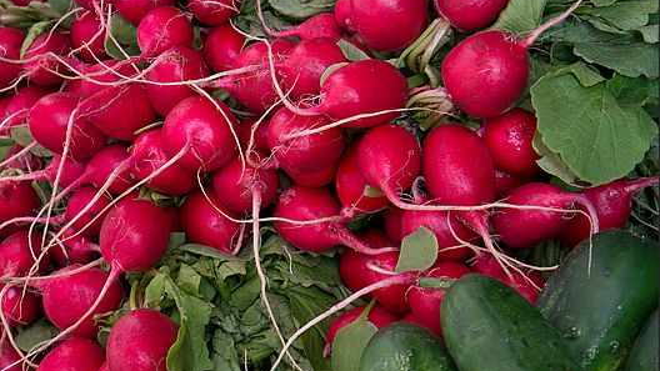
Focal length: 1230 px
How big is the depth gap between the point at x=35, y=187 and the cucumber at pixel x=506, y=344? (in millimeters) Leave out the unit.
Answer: 179
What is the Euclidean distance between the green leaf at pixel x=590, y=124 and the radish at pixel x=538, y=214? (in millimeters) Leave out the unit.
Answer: 46
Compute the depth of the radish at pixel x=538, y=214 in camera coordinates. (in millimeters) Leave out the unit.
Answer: 543
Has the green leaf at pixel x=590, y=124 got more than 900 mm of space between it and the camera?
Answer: No
